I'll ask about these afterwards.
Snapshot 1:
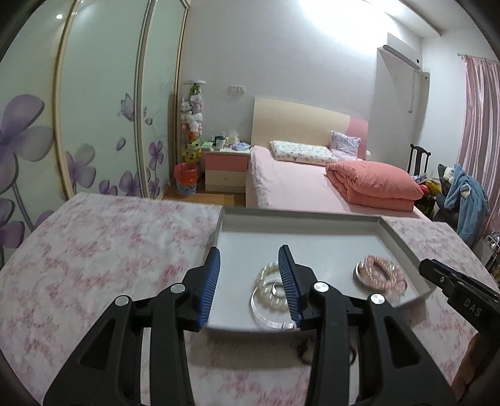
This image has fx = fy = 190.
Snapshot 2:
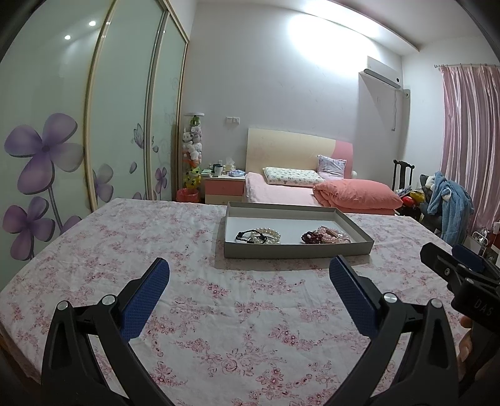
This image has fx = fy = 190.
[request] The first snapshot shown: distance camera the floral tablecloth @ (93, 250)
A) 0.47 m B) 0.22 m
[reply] B
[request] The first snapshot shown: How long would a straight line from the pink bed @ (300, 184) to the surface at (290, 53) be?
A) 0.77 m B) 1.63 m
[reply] B
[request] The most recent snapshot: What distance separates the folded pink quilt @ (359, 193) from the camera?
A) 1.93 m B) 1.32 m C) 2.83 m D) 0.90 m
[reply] B
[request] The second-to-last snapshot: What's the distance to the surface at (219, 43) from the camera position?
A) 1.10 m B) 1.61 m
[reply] B
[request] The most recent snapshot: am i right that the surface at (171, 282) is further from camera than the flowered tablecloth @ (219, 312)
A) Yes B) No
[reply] A
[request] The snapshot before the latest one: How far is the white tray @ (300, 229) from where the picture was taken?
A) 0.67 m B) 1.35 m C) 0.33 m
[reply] C
